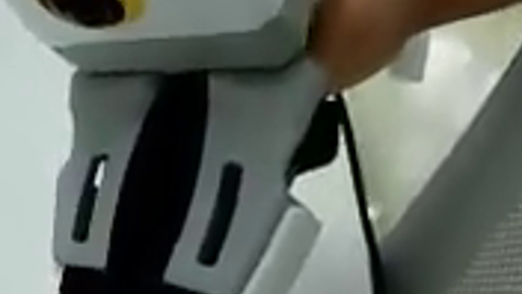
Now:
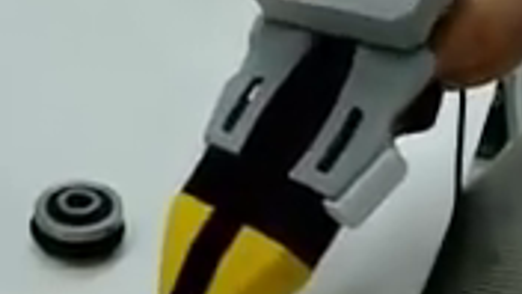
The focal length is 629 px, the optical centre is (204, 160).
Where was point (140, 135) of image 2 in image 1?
out of view
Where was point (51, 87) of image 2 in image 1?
out of view
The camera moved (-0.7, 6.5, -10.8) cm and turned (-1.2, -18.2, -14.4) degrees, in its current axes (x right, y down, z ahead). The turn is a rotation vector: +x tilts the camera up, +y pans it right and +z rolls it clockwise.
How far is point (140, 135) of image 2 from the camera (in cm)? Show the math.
Match in image 1: out of view, so can't triangulate
Estimated depth ≈ 38.3 cm
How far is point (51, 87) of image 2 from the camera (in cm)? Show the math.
Match in image 1: out of view, so can't triangulate
Estimated depth ≈ 42.7 cm
